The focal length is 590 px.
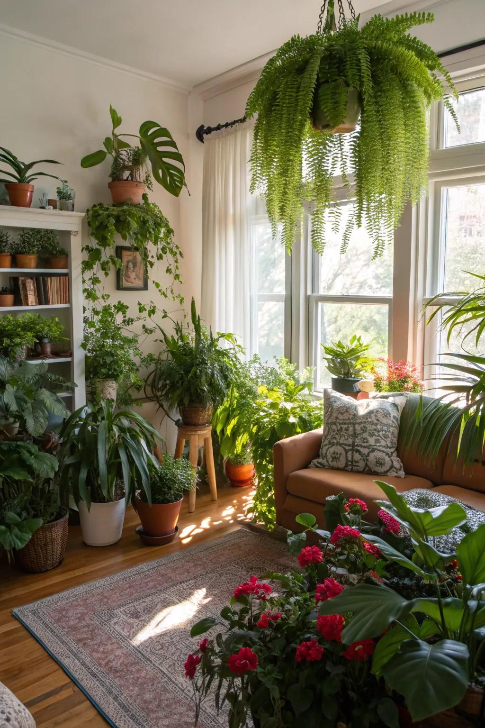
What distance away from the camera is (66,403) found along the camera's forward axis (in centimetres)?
387

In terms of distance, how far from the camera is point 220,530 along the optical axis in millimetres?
3615

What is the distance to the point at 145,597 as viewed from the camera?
9.23 ft

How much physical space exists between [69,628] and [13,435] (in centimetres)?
118

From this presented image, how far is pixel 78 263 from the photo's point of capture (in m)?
3.69

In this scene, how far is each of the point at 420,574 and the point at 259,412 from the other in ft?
7.94

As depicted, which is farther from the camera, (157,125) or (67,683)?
(157,125)

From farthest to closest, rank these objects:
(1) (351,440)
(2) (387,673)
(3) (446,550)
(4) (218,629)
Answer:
1. (1) (351,440)
2. (4) (218,629)
3. (3) (446,550)
4. (2) (387,673)

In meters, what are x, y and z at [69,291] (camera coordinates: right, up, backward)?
(-1.09, 0.46, -3.71)

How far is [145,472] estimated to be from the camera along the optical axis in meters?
3.30

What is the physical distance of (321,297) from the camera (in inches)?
161

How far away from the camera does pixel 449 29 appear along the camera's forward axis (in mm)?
3148

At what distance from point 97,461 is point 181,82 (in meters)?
3.00

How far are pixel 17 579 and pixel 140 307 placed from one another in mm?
2051

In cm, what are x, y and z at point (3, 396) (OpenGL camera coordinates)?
(-124, -17, -305)

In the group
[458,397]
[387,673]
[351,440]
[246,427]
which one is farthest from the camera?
[246,427]

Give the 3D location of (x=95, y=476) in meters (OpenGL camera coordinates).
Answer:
(-0.83, -0.63, -3.32)

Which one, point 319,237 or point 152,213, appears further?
point 152,213

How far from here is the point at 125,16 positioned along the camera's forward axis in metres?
3.40

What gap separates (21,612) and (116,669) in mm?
668

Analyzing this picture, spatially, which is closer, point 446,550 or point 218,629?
point 446,550

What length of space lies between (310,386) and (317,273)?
846 mm

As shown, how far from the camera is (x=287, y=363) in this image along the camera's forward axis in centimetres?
411
